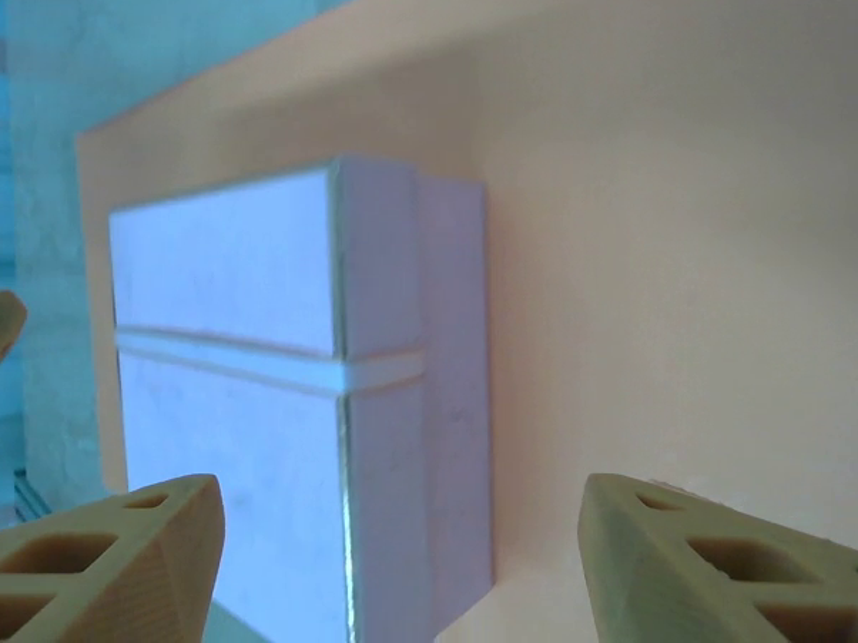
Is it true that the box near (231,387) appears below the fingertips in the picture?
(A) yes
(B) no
B

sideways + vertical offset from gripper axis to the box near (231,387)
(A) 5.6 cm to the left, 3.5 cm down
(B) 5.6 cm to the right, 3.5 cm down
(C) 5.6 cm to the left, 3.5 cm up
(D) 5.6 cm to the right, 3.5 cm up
A

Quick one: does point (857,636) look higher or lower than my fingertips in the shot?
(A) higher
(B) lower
B

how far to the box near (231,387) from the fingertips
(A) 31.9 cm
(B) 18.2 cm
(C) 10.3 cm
C

